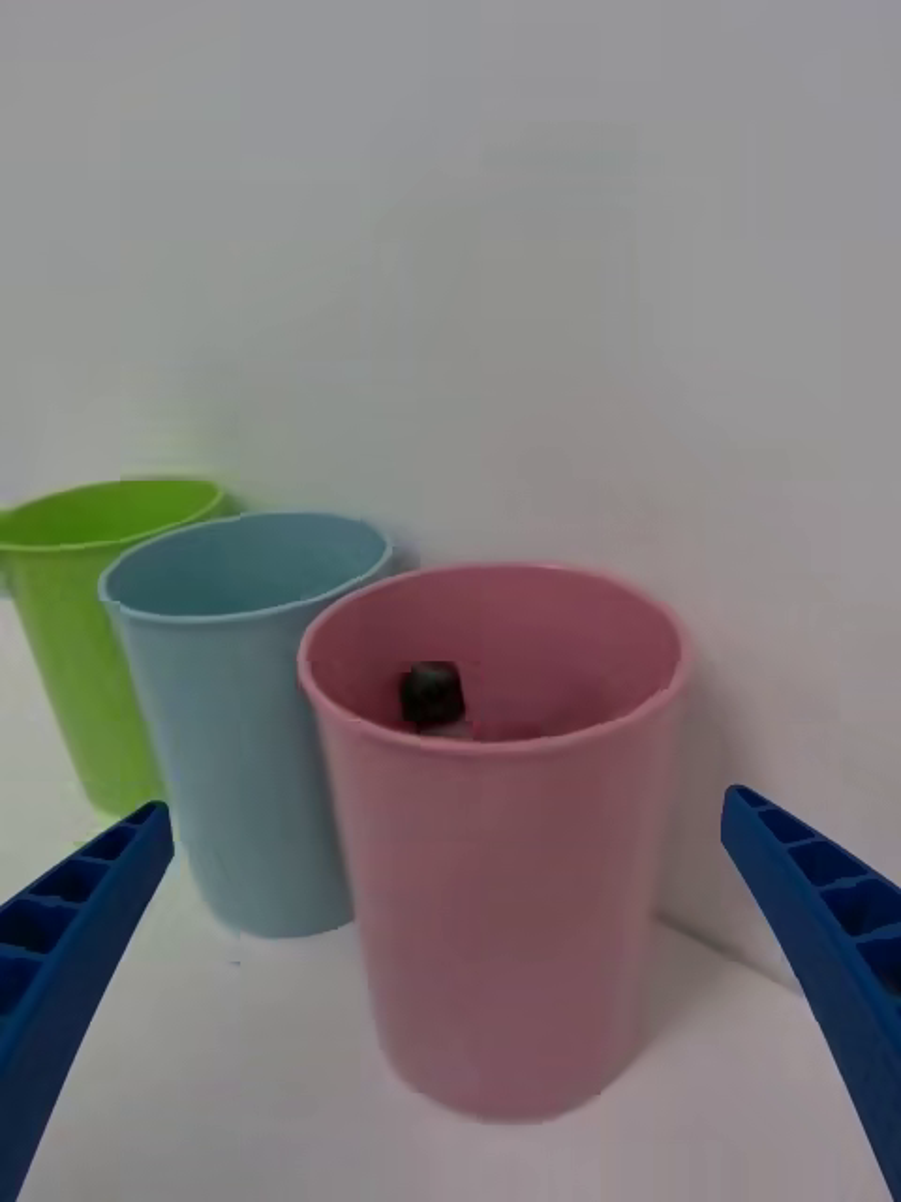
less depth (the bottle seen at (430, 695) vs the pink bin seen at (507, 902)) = pink bin
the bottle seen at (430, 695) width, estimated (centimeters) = 3.3
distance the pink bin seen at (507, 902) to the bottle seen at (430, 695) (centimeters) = 13.5
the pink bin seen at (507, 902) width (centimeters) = 13.8
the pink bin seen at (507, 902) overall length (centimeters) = 26.7
